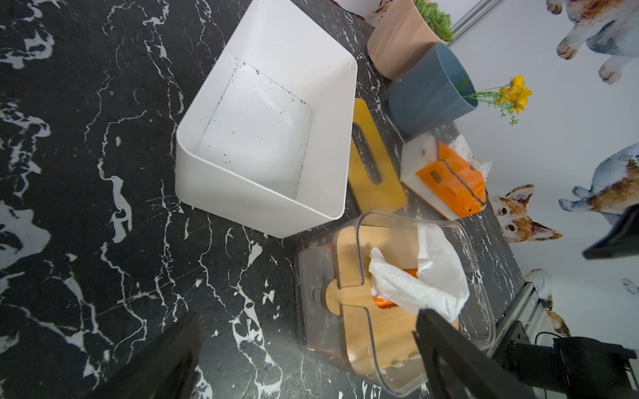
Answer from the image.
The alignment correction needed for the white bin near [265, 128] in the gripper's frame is 60 mm left and 31 mm up.
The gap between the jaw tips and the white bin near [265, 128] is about 235 mm.
